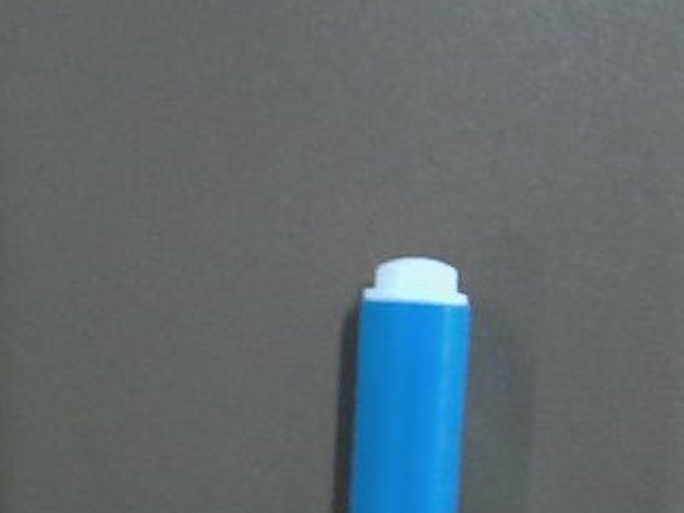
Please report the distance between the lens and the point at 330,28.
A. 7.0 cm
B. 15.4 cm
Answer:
B
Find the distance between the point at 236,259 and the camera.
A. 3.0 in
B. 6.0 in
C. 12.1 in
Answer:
B
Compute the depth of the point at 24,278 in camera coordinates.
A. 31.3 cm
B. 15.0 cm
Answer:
B
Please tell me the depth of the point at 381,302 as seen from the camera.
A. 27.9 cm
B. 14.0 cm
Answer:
B
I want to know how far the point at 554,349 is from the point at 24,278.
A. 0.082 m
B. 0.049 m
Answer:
A
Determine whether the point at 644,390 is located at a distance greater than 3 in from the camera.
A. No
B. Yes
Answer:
B
